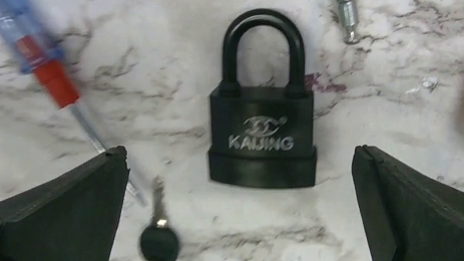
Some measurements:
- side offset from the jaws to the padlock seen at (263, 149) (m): 0.008 to the right
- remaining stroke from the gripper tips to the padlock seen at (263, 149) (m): 0.028
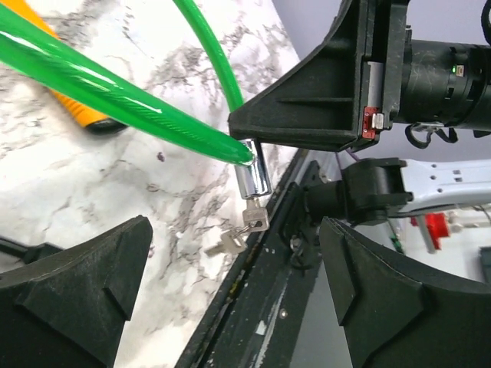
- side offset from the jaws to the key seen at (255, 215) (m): 0.011 to the right
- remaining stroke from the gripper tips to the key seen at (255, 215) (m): 0.035
